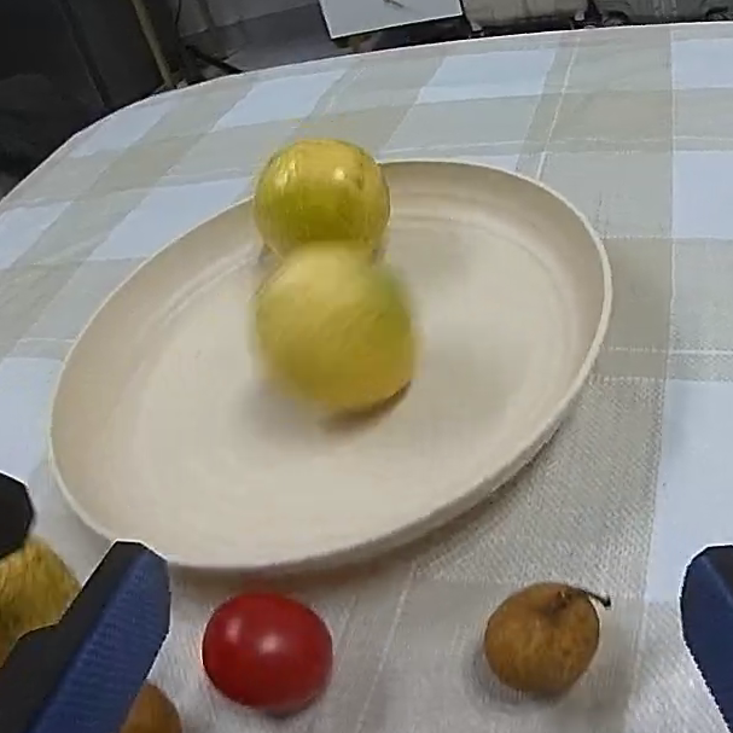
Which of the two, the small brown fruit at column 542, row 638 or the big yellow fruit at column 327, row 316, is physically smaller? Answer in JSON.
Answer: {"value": "small brown fruit"}
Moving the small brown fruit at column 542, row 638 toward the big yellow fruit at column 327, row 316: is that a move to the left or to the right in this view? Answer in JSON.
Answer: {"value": "left"}
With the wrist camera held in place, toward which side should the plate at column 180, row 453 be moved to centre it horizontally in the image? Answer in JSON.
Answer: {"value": "right"}
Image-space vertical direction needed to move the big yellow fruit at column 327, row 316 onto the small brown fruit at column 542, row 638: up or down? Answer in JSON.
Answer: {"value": "down"}
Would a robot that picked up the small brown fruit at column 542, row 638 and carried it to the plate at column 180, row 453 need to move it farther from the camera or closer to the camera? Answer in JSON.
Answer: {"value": "farther"}
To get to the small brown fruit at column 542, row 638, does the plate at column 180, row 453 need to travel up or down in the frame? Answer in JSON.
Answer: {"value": "down"}
